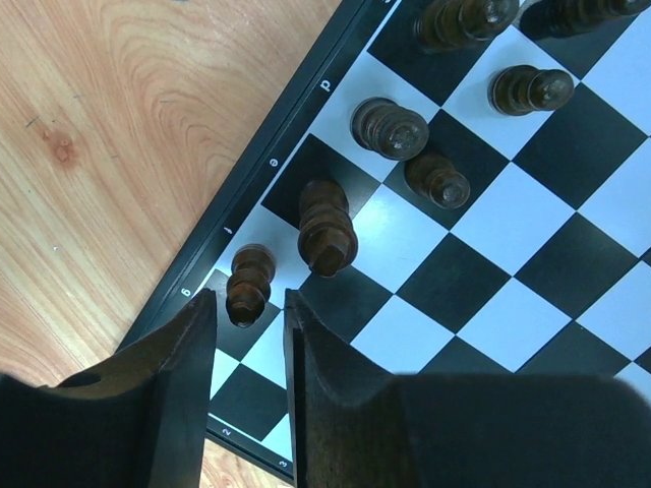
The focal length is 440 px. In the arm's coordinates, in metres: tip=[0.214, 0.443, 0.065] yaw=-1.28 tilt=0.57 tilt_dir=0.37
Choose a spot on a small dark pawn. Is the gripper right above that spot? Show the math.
Small dark pawn: at (530, 88)
Where the gripper would land: (250, 298)
Offset right in the picture ≈ 0.080 m
Offset up in the picture ≈ 0.068 m
Picture right, in the arm's axes = (cos(yaw), sin(yaw)) = (cos(-1.28), sin(-1.28)) = (0.287, -0.958)
Picture up, in the arm's axes = (-sin(yaw), cos(yaw)) = (0.958, 0.287)
Move = offset right × picture right + offset up × picture up = 0.080 × (0.287, -0.958) + 0.068 × (0.958, 0.287) = (0.088, -0.057) m
New position = tip + move = (0.214, 0.443) + (0.088, -0.057) = (0.302, 0.386) m
Length of the move = √(0.088² + (-0.057)²) = 0.105 m
Lined up (within 0.02 m)? 0.105 ≥ 0.02, so no
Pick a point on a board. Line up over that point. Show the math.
Board: at (533, 282)
Where the gripper would land: (250, 298)
Offset right in the picture ≈ 0.106 m
Offset up in the picture ≈ -0.001 m
Picture right, in the arm's axes = (cos(yaw), sin(yaw)) = (cos(-1.28), sin(-1.28)) = (0.287, -0.958)
Picture up, in the arm's axes = (-sin(yaw), cos(yaw)) = (0.958, 0.287)
Move = offset right × picture right + offset up × picture up = 0.106 × (0.287, -0.958) + (-0.001) × (0.958, 0.287) = (0.029, -0.102) m
New position = tip + move = (0.214, 0.443) + (0.029, -0.102) = (0.243, 0.341) m
Length of the move = √(0.029² + (-0.102)²) = 0.106 m
Lined up to begin with (within 0.02 m)? 0.106 ≥ 0.02, so no
